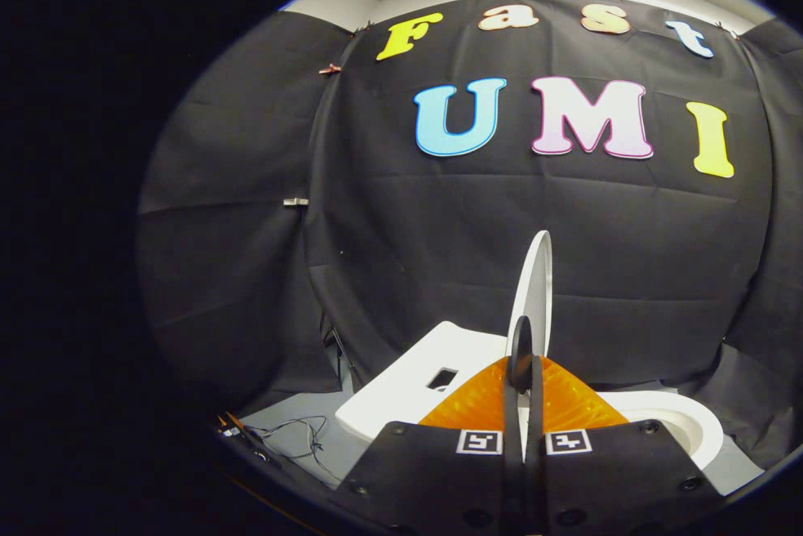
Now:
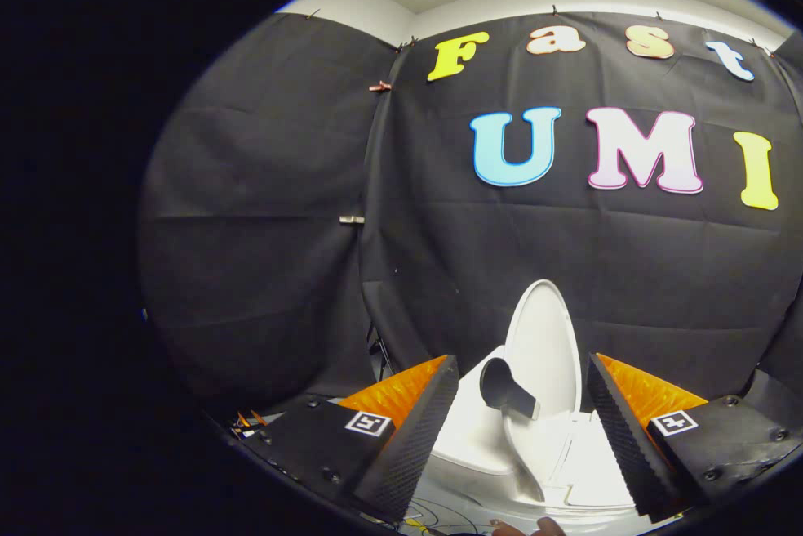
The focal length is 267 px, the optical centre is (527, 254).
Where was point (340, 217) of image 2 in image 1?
[284, 200]
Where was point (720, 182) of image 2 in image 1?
[671, 149]
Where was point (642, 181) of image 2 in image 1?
[588, 146]
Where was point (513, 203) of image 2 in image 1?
[455, 174]
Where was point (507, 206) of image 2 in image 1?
[449, 176]
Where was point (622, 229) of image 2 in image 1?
[567, 195]
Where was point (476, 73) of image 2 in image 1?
[424, 51]
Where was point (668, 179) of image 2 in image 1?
[616, 144]
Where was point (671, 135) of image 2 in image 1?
[619, 102]
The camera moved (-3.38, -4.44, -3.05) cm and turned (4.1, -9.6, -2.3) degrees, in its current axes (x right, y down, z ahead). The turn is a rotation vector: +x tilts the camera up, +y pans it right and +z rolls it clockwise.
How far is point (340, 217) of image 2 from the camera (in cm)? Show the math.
Match in image 1: (284, 200)
Lens distortion: too large to triangulate
Depth by eye ≈ 91.6 cm
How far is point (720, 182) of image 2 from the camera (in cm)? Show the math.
Match in image 1: (671, 149)
Lens distortion: too large to triangulate
Depth by eye ≈ 61.8 cm
